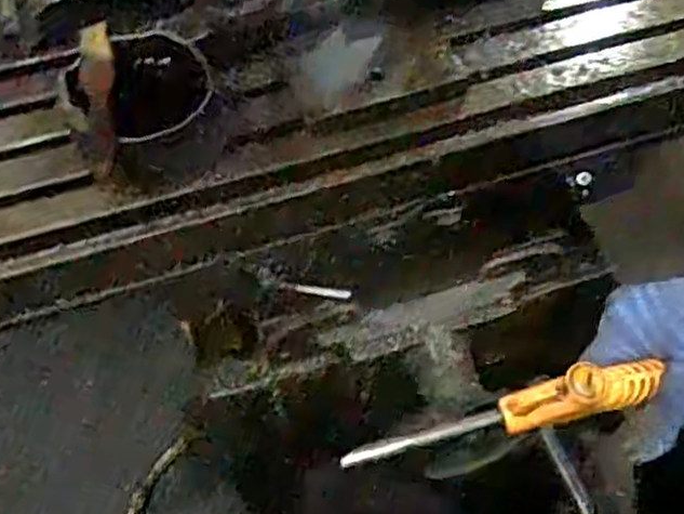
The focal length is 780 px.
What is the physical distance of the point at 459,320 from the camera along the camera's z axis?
0.677 meters

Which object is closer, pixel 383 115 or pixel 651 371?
pixel 651 371

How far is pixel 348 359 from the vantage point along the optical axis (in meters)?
0.678

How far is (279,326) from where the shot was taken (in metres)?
0.667

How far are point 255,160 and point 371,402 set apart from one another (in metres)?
0.249

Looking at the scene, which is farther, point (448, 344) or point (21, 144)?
point (448, 344)

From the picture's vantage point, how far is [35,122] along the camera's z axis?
2.034 feet

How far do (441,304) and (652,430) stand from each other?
0.322 m

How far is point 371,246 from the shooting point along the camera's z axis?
62.5 cm

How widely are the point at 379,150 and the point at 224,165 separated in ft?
0.373

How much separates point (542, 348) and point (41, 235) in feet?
1.336

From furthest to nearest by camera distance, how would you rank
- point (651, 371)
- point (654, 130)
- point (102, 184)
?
point (654, 130), point (102, 184), point (651, 371)

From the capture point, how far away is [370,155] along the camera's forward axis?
57.8cm

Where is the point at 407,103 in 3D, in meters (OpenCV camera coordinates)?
(0.050, -0.115, 0.580)

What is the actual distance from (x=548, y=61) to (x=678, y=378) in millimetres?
333

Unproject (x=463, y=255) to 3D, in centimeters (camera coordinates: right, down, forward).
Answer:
(10.5, -0.1, 66.6)

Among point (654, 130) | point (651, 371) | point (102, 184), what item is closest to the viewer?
point (651, 371)

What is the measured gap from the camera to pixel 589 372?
0.358 meters

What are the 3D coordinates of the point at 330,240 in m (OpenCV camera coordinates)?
(-0.008, -0.013, 0.612)

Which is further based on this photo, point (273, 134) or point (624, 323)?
point (273, 134)

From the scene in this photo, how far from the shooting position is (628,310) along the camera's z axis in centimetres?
38.5

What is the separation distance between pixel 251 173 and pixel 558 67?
0.253 meters

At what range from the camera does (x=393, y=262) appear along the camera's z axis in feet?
2.119
